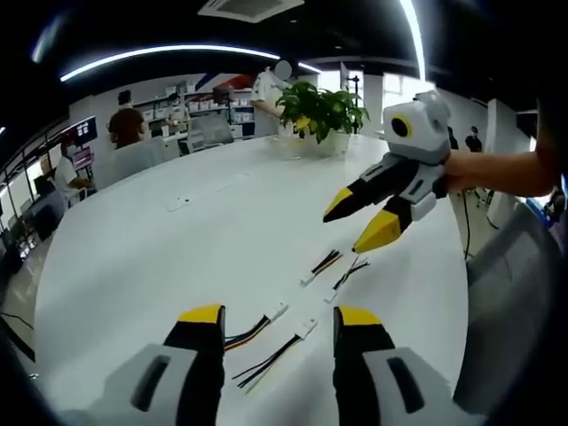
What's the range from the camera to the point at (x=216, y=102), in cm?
Around 369.0 centimetres.

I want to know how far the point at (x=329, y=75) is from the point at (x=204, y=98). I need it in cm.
Around 387.9 centimetres.

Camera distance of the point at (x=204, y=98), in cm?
Around 395.2 centimetres.

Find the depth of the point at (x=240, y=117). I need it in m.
Around 4.587 metres.

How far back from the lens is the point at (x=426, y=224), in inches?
Around 13.0 inches.

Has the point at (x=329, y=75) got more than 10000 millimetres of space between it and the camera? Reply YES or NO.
NO.

